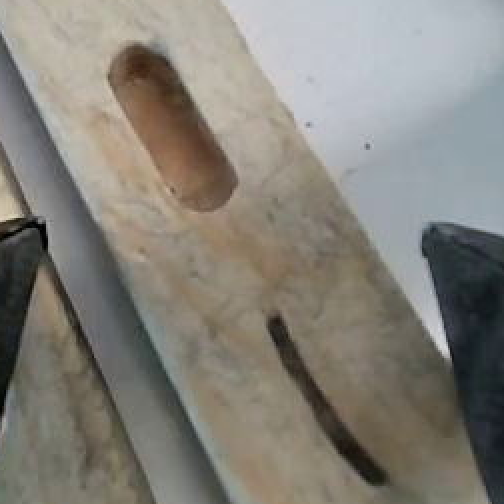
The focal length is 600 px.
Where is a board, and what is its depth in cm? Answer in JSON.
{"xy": [311, 379], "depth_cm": 9.0}
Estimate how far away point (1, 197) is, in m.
0.107
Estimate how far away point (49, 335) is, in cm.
9.8
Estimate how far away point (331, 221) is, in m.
0.097
